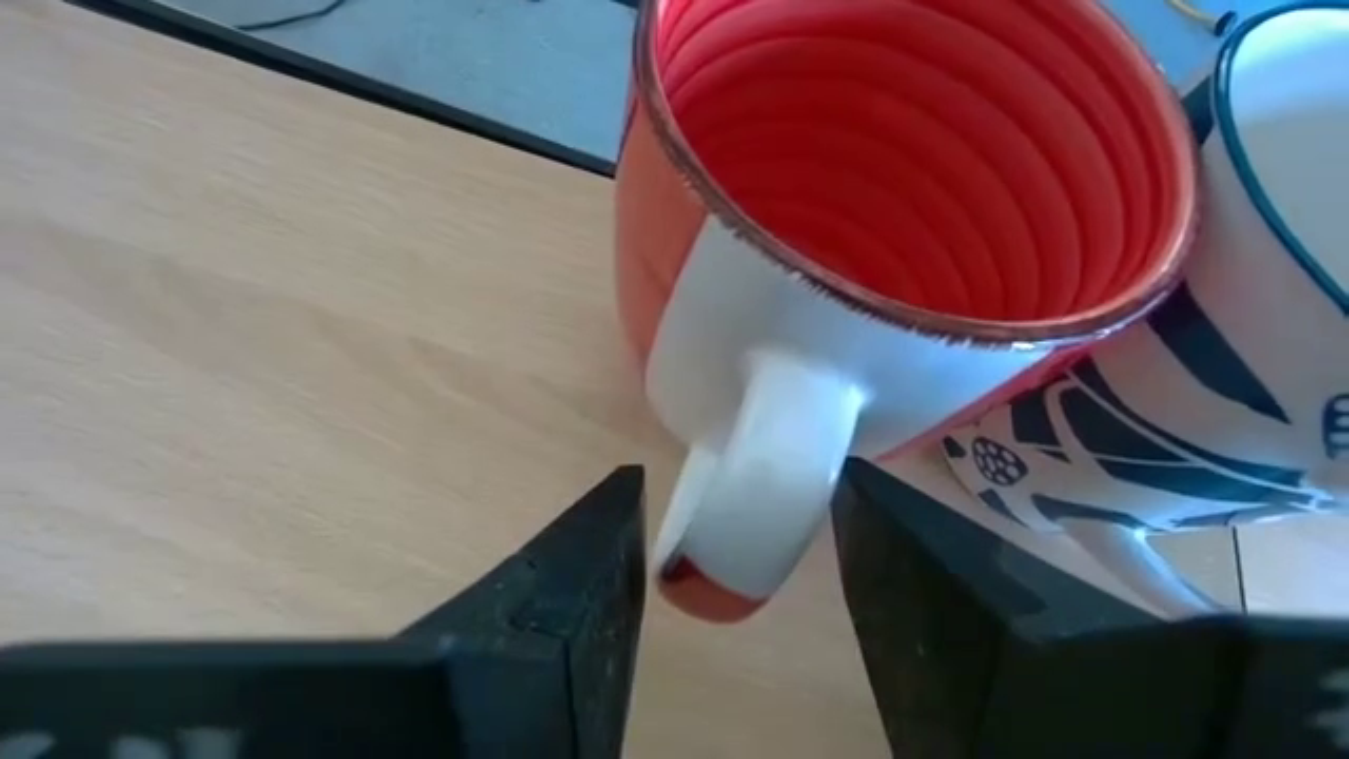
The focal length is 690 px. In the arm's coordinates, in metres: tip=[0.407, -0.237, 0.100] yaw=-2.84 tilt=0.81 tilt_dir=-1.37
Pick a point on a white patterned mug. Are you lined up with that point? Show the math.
White patterned mug: pixel (1265, 277)
Spot straight below the gripper: (740, 496)
Error right in the picture ≈ 0.071 m
Error up in the picture ≈ 0.025 m
Picture right, in the arm's axes = (cos(yaw), sin(yaw)) = (cos(-2.84), sin(-2.84)) = (-0.955, -0.297)
Picture up, in the arm's axes = (-sin(yaw), cos(yaw)) = (0.297, -0.955)
Move = error right * picture right + error up * picture up = 0.071 * (-0.955, -0.297) + 0.025 * (0.297, -0.955) = (-0.060, -0.045) m
Target = tip + move = (0.407, -0.237) + (-0.060, -0.045) = (0.347, -0.282) m
Distance to move = sqrt((-0.060)^2 + (-0.045)^2) = 0.075 m
Lined up (within 0.02 m)? 0.075 >= 0.02, so no
